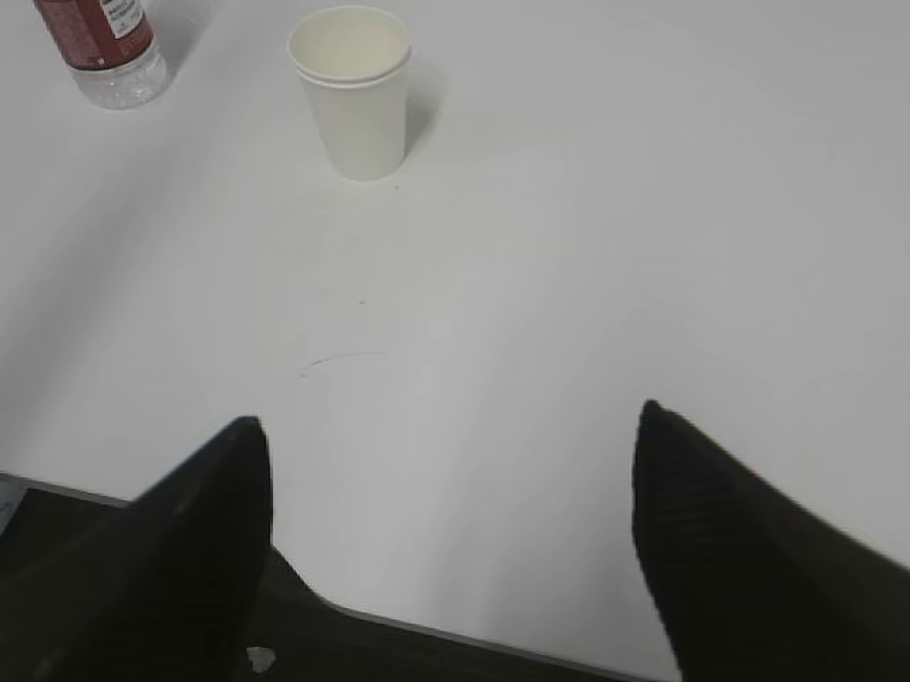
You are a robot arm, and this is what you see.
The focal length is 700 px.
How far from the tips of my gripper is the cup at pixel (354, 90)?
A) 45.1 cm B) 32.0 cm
B
